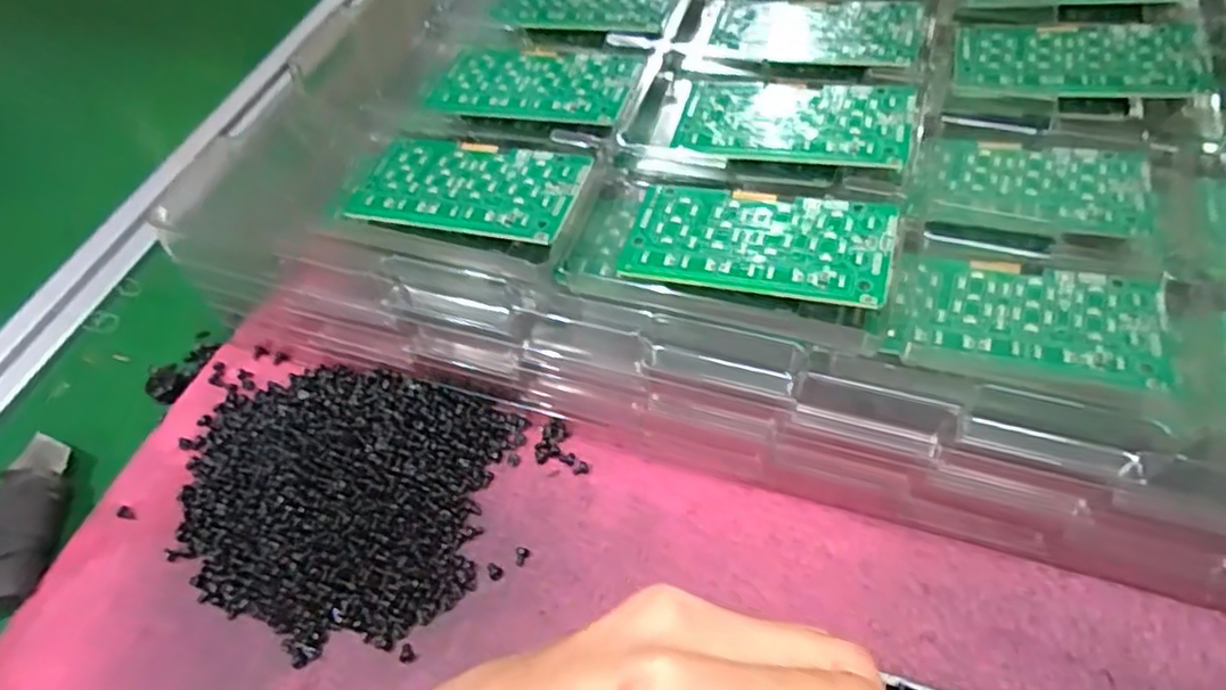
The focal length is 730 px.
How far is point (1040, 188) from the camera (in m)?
0.288
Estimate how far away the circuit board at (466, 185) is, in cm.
29.6
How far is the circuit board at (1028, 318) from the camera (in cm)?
25.5
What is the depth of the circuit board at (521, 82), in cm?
33.1
